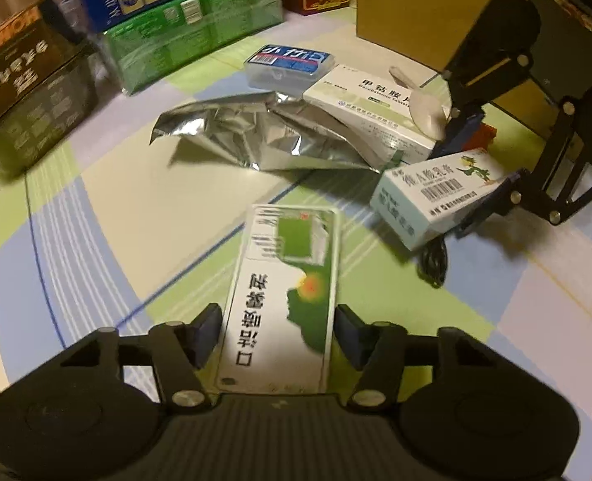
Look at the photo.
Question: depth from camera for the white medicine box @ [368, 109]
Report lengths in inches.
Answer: It's 9.2 in away.

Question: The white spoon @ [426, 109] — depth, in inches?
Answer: It's 9.0 in away.

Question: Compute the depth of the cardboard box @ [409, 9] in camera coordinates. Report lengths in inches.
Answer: Estimated at 10.8 in.

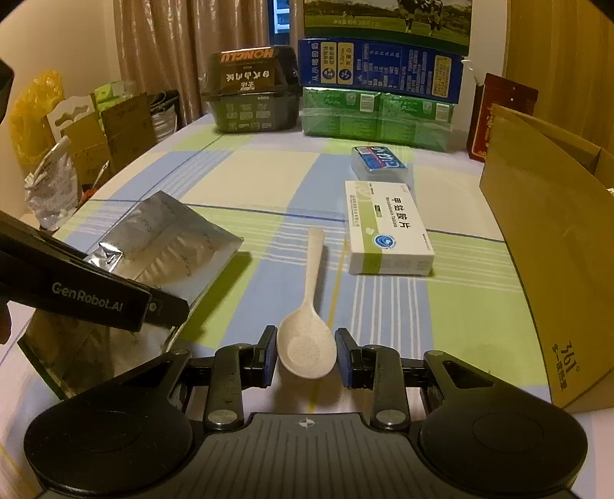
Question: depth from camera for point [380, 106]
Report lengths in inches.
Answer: It's 16.5 in away.

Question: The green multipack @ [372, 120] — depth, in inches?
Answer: It's 17.3 in away.

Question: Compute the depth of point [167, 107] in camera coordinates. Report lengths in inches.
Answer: Estimated at 48.0 in.

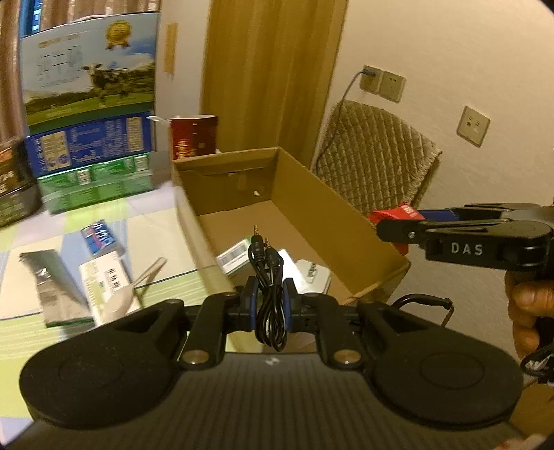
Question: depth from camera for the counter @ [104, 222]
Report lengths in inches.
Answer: It's 15.8 in away.

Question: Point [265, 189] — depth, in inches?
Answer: It's 21.5 in away.

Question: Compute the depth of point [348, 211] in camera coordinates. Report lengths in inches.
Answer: Estimated at 14.6 in.

